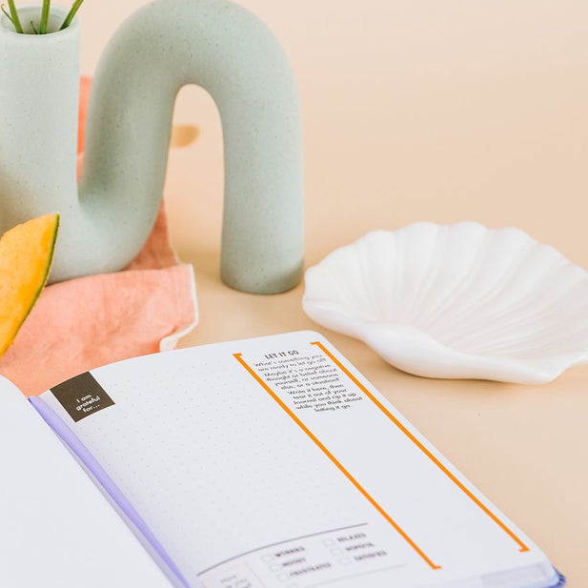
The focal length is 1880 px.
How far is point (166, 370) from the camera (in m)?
0.905
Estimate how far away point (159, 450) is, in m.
0.850
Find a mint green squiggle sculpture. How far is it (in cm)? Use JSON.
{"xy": [146, 135], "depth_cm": 104.8}
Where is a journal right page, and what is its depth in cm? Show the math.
Position in the image: (293, 496)
Endpoints: (58, 387), (554, 585)
Span in pixels = sqrt((554 - 58)^2 + (585 - 387)^2) = 534 px
Actual span: about 23.3 cm
Depth = focal length * actual span / span in pixels = 1880 * 23.3 / 534 = 82.0 cm
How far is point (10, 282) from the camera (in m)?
0.942
